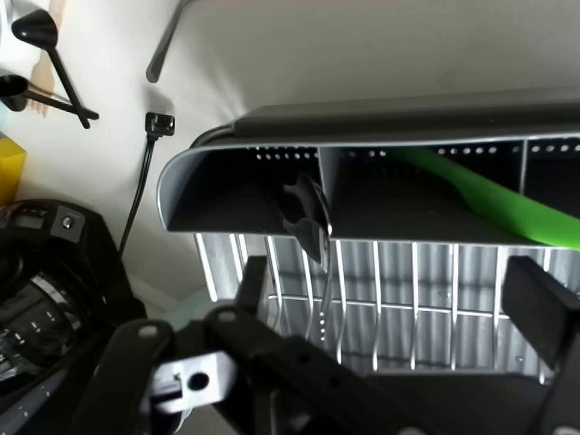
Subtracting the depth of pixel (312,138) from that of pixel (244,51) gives 0.158 m.
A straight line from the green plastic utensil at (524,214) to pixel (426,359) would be 0.227 m long.
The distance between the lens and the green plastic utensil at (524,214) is 0.198 m.
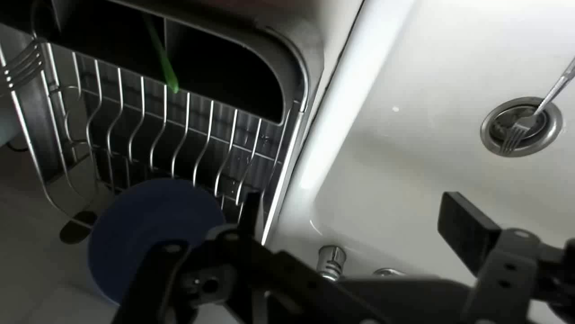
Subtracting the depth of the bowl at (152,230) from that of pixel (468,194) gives 0.158 m.
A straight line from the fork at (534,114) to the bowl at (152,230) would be 0.612 m long.
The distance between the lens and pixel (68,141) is 0.475 m.
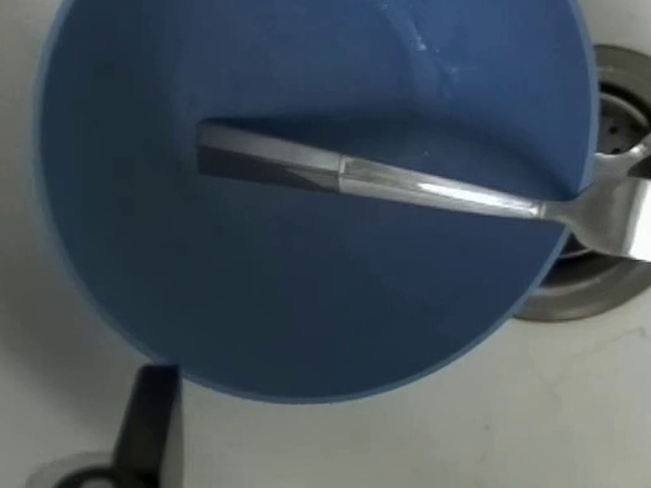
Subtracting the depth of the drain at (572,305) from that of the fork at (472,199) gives -0.072 m.
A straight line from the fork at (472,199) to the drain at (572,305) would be 0.098 m long.
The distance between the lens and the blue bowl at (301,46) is 0.324 m.
